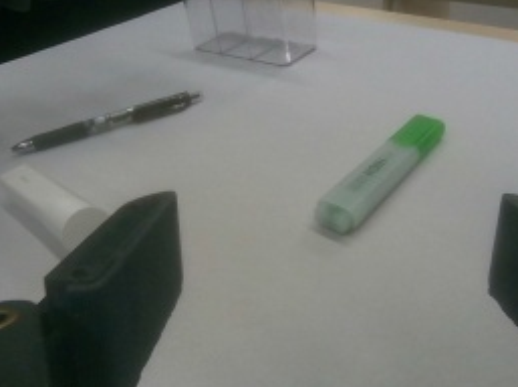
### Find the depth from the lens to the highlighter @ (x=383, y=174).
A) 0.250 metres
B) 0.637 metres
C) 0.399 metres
A) 0.250 metres

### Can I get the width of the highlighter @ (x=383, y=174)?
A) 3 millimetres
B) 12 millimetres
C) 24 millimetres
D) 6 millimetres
C) 24 millimetres

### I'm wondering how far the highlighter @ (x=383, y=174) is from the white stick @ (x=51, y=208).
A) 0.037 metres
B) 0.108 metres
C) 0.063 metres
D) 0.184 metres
D) 0.184 metres

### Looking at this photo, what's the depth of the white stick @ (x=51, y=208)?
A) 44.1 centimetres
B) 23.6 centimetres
B) 23.6 centimetres

